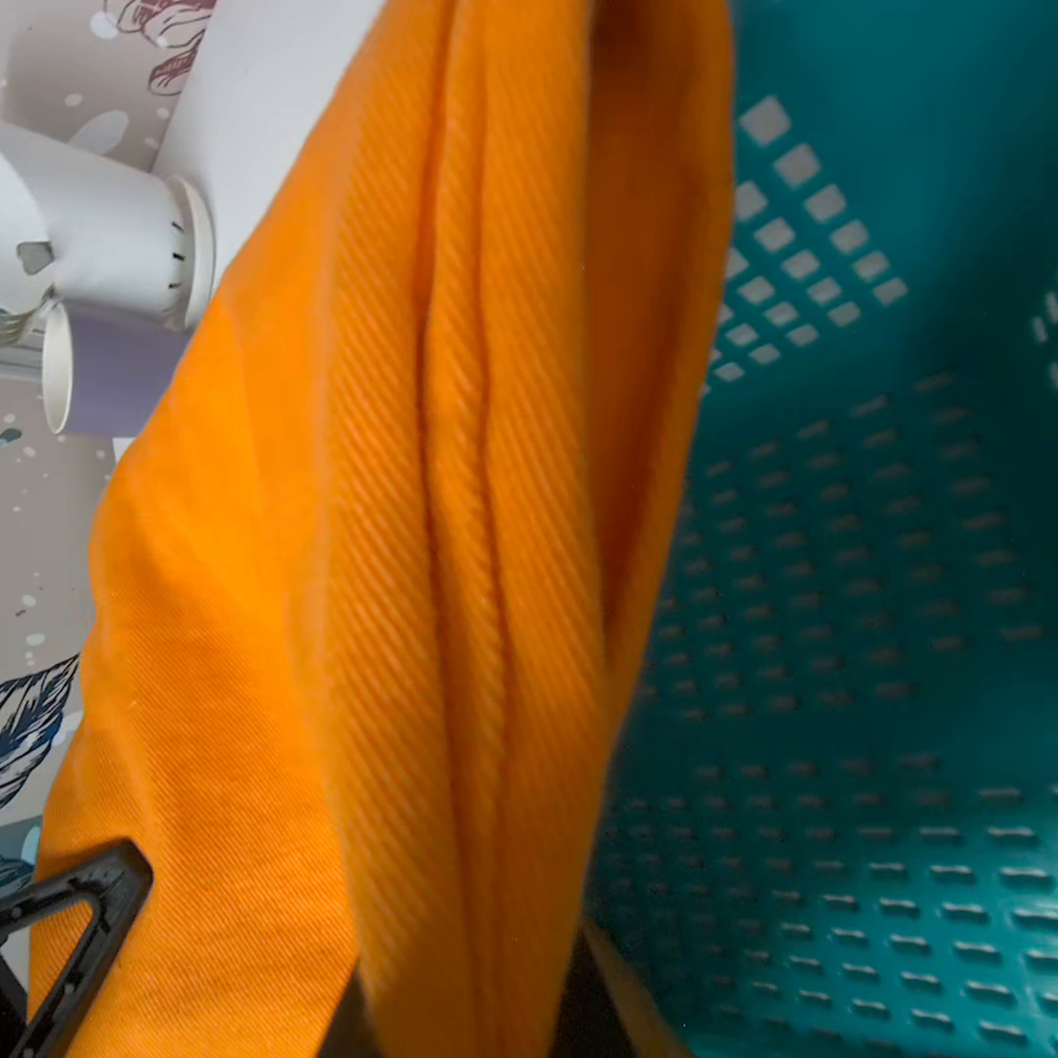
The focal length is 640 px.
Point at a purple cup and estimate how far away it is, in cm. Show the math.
Pixel: (111, 355)
Endpoints: (93, 434), (122, 311)
Size in pixels = sqrt((122 - 93)^2 + (434 - 311)^2) = 126 px
Real size ≈ 7.9 cm
Depth = focal length * real size / size in pixels = 640 * 7.9 / 126 = 40.1 cm
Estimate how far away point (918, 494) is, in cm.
18.2
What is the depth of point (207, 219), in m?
0.48
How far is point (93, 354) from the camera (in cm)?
41.2
